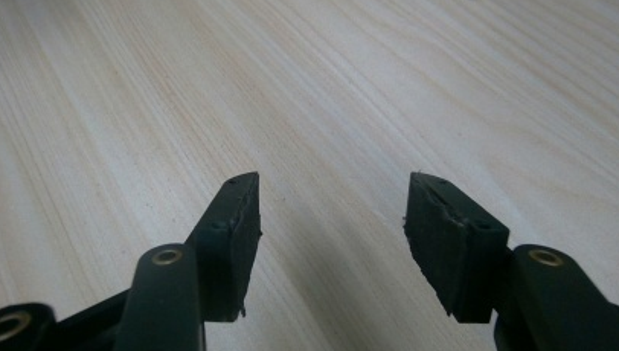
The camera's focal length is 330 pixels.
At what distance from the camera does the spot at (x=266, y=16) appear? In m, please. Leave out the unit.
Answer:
0.178
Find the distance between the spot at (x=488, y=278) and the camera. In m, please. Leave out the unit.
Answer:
0.070
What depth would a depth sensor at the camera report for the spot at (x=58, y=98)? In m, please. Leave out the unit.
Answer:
0.165
